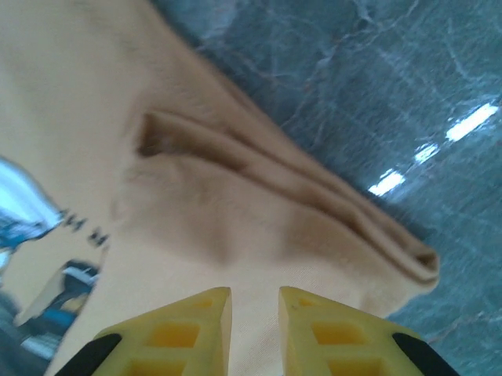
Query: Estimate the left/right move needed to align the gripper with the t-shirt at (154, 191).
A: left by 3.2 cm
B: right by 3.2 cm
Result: A
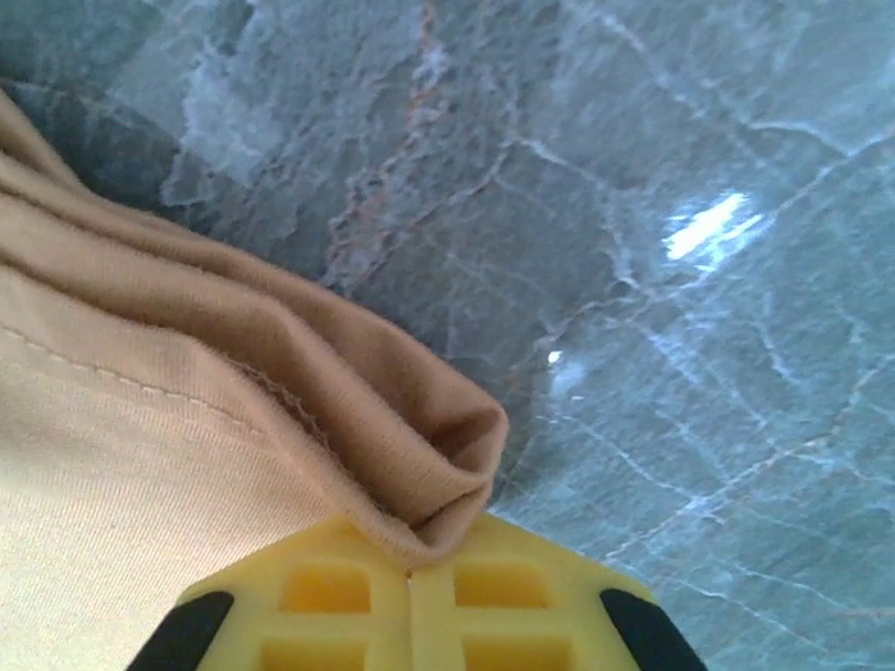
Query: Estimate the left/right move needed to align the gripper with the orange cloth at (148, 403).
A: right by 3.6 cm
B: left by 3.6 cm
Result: B
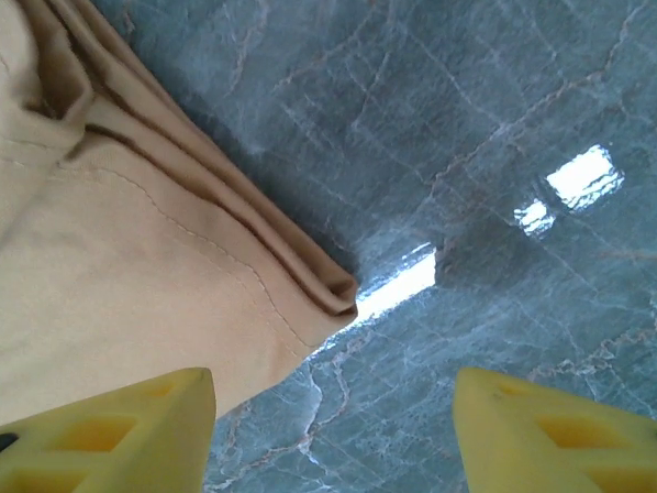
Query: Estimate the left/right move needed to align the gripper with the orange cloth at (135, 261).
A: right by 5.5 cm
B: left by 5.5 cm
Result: B
